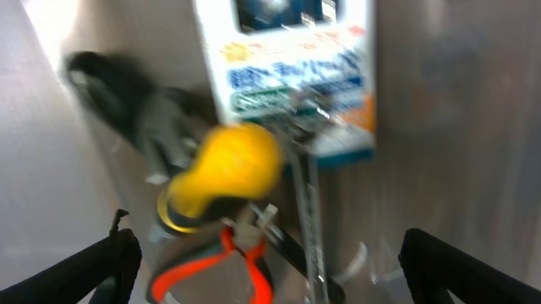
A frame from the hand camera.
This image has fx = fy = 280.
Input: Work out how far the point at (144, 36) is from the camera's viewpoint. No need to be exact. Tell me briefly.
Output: Roughly 5 inches from the viewpoint.
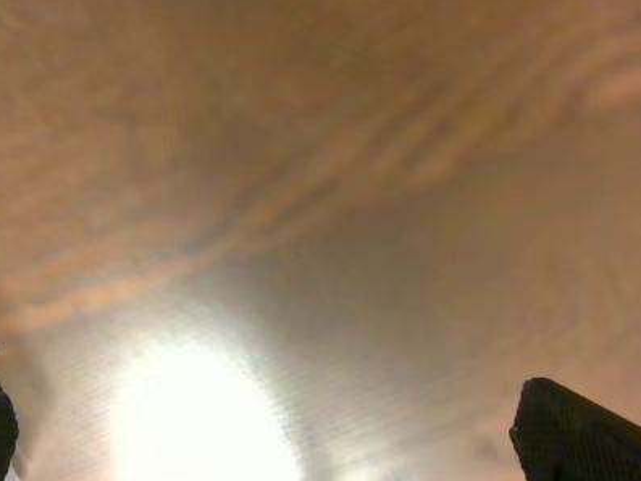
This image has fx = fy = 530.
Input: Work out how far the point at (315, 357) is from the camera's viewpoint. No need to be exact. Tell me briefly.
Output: Roughly 13 inches from the viewpoint.
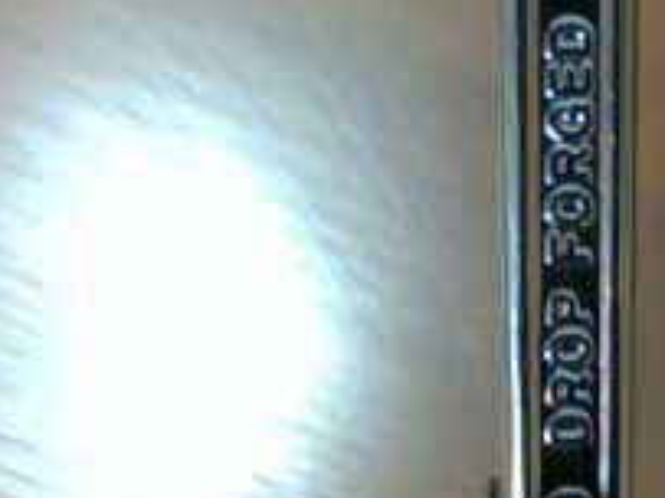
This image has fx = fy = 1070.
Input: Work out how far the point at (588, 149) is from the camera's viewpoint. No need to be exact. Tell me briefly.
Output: Roughly 3 inches from the viewpoint.
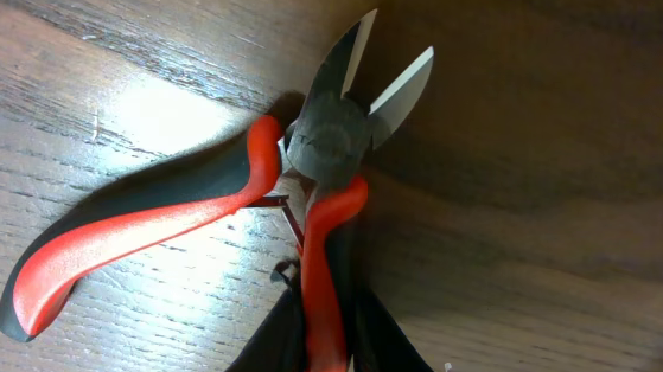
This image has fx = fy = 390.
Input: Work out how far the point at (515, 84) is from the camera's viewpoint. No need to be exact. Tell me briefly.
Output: Roughly 3 inches from the viewpoint.
